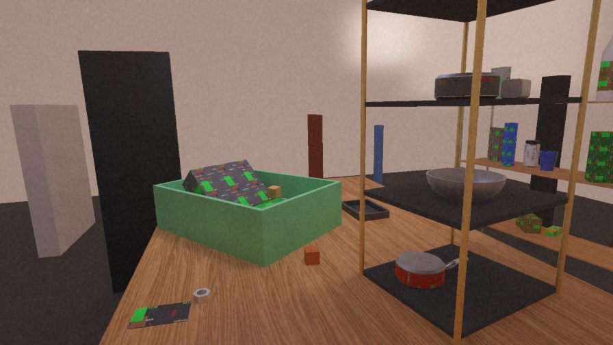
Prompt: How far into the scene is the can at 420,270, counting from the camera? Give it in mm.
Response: 570 mm, roughly.

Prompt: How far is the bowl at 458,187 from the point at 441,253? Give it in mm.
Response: I'd say 264 mm.

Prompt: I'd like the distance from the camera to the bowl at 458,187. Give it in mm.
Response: Close to 500 mm.

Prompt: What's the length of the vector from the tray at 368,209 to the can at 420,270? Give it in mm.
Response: That's roughly 470 mm.

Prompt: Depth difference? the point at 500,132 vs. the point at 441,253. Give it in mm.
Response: My estimate is 1048 mm.

